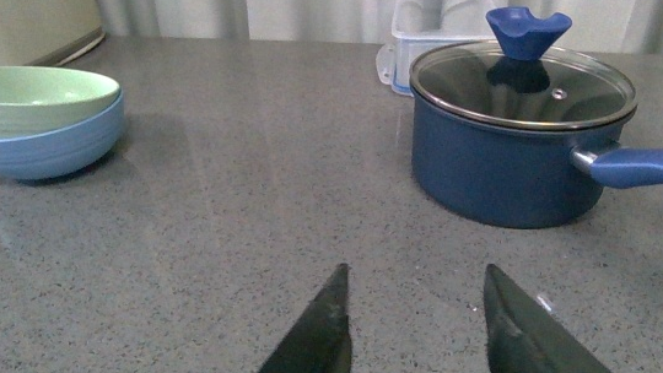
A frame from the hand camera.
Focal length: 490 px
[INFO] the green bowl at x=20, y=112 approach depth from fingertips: 258 mm.
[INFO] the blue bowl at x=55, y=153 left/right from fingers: Left by 256 mm.
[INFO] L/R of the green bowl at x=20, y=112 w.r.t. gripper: Left.
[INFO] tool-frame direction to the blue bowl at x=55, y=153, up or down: Down.
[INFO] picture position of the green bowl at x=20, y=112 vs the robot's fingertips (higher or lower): Higher.
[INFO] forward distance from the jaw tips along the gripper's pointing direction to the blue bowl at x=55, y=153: 262 mm.
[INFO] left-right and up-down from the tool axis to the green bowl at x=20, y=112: Left by 268 mm, down by 77 mm.
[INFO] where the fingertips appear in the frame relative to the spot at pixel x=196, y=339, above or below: Above.
